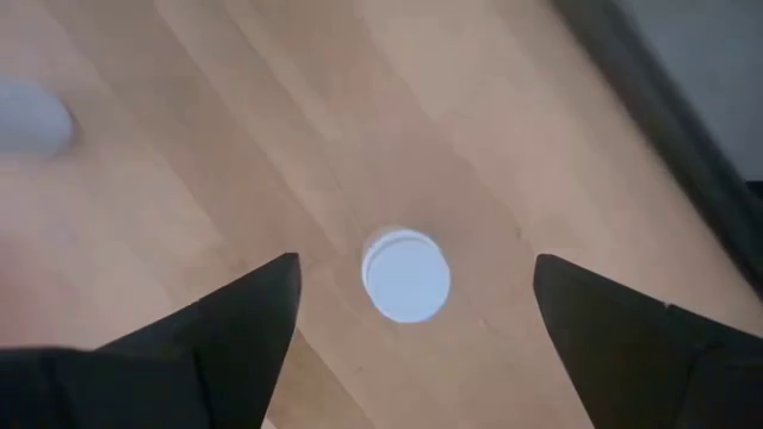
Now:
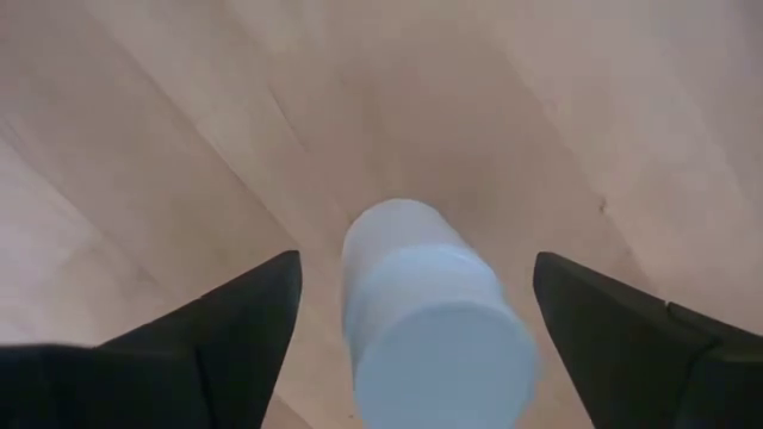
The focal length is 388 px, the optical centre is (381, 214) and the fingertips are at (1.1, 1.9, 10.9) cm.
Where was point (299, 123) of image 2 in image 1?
[341, 178]
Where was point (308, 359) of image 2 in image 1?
[334, 322]
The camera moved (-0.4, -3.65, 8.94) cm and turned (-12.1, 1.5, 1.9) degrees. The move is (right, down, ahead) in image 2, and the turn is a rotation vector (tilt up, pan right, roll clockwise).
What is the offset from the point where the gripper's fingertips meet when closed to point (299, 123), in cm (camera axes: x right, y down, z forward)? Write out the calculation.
In image 1: (341, 178)
Lens distortion: small
Corrected for the turn = (341, 178) rotated by (12.1, -1.5, -1.9) degrees = (326, 94)
Shift in y = 94 - 123 = -29 px
Pixels from centre = 94 - 214 = -120 px
Depth = (focal length × move down - pixels from centre × move ahead) / shift = (388 × (-3.65) - (-120) × 8.94) / (-29) = (-1416.2 - (-1072.8)) / (-29) = -343.4 / (-29) = 11.8 cm
Right of the camera = (x - centre x) × depth / focal length = (299 - 381) × 11.8 / 388 = -2.5 cm
Down from the camera = (y - centre y) × depth / focal length = (123 - 214) × 11.8 / 388 = -2.8 cm
Offset = (right, down, depth) - fingertips = (-2.5, -2.8, 11.8) - (1.1, 1.9, 10.9) = (-3.6, -4.7, 0.9) cm
Would the fingertips close on that exact spot? no
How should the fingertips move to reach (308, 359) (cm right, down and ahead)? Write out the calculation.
In image 1: (334, 322)
Lens distortion: small
Corrected for the turn = (334, 322) rotated by (12.1, -1.5, -1.9) degrees = (328, 239)
Shift in y = 239 - 359 = -120 px
Pixels from centre = 239 - 214 = 25 px
Depth = (focal length × move down - pixels from centre × move ahead) / shift = (388 × (-3.65) - 25 × 8.94) / (-120) = (-1416.2 - 223.5) / (-120) = -1639.7 / (-120) = 13.7 cm
Right of the camera = (x - centre x) × depth / focal length = (308 - 381) × 13.7 / 388 = -2.6 cm
Down from the camera = (y - centre y) × depth / focal length = (359 - 214) × 13.7 / 388 = 5.1 cm
Offset = (right, down, depth) - fingertips = (-2.6, 5.1, 13.7) - (1.1, 1.9, 10.9) = (-3.7, 3.2, 2.8) cm
Would the fingertips close on that exact spot? no
